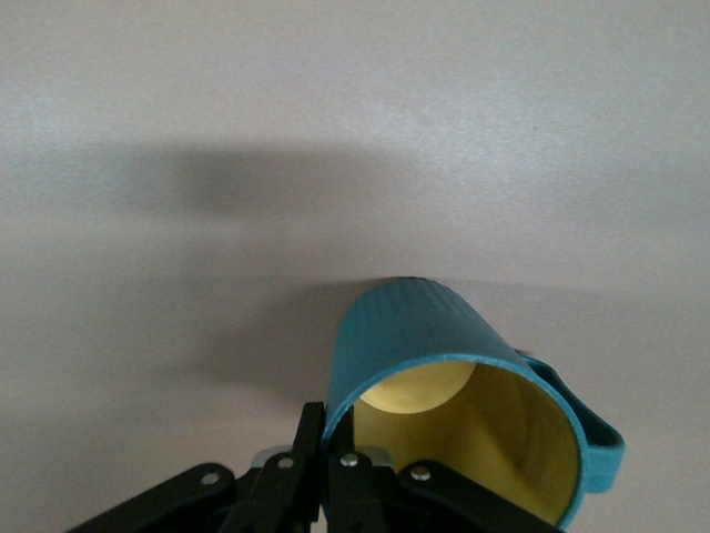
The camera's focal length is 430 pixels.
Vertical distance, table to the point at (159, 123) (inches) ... 0.0
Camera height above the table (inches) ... 7.7
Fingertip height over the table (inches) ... 2.0
